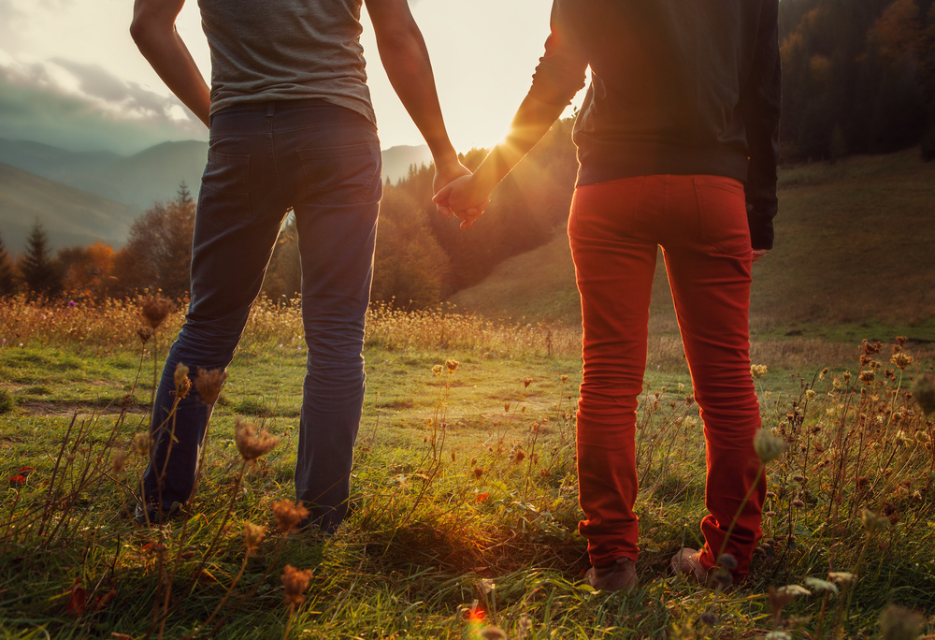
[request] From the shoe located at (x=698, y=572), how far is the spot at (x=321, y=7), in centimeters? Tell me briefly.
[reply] Roughly 160 centimetres in a straight line.
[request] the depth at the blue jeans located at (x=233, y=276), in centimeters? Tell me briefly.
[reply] It's about 146 centimetres away.
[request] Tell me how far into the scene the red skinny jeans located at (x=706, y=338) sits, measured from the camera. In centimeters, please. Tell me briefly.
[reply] 139 centimetres, roughly.
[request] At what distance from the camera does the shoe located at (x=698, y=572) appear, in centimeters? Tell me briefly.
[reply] Maybe 144 centimetres.
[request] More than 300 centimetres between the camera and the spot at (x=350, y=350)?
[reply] No
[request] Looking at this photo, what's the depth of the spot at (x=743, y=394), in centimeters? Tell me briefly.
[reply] It's roughly 139 centimetres from the lens.
